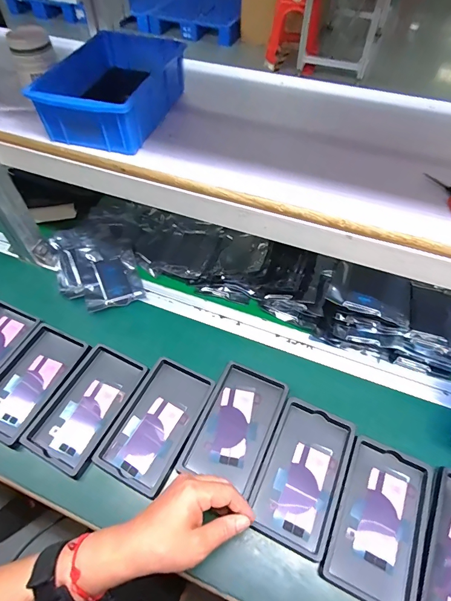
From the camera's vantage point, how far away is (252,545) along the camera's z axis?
1.320ft

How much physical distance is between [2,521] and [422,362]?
1.143 meters

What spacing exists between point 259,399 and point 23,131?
52.4 centimetres

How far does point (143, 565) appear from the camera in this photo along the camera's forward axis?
31.3 cm

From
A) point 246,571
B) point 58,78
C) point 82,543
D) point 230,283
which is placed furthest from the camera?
point 230,283

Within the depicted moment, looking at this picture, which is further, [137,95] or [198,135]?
[198,135]

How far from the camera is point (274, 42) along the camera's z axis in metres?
2.323

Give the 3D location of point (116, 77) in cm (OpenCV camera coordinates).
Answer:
(-16.0, -32.9, 53.6)

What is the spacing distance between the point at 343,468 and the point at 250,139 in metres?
0.435

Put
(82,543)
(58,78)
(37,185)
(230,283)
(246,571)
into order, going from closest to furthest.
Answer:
(82,543)
(246,571)
(58,78)
(230,283)
(37,185)

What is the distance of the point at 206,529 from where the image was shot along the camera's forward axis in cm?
33.9

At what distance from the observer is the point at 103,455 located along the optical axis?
1.471 feet

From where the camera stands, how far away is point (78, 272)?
24.03 inches

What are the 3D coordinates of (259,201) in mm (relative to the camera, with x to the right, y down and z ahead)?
(37, -110, 403)

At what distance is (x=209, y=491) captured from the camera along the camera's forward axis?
342 millimetres

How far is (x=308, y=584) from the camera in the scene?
385 millimetres

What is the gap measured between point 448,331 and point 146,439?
43.3 centimetres

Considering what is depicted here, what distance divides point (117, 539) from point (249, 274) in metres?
0.375

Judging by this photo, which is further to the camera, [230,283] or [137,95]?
[230,283]

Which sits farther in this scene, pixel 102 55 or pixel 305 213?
pixel 102 55

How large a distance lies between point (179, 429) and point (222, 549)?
0.464 ft

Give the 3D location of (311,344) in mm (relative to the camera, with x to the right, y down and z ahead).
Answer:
(130, 66, 550)

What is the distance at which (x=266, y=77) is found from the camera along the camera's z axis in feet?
1.849
